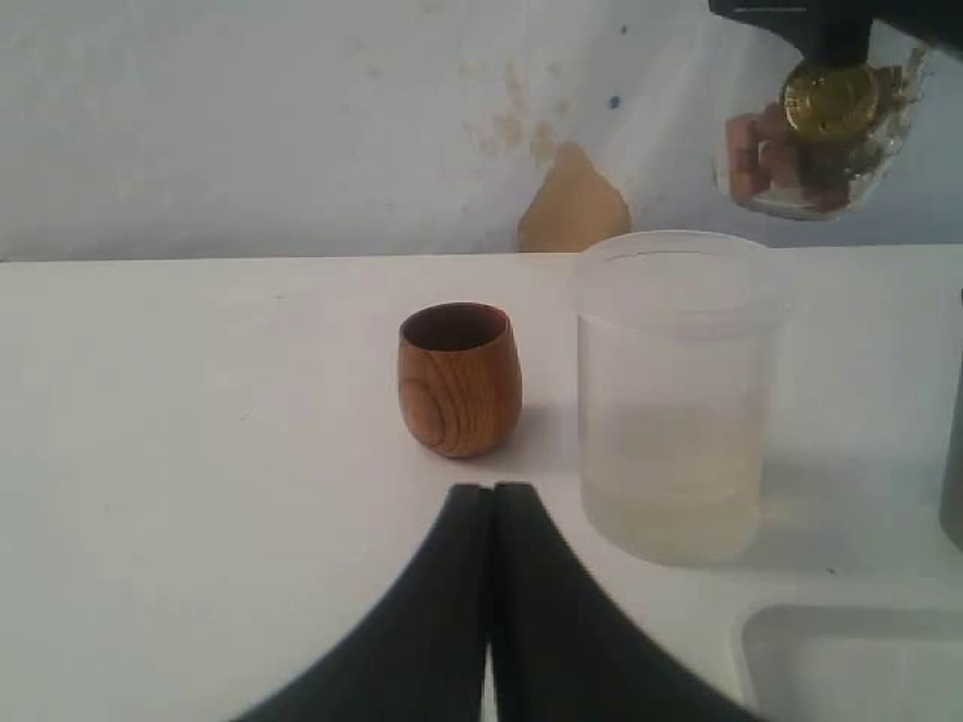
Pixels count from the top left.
From the image, the width of the brown wooden cup at (461, 376) is estimated at 0.07 metres.
The depth of the brown wooden cup at (461, 376) is 0.40 metres.
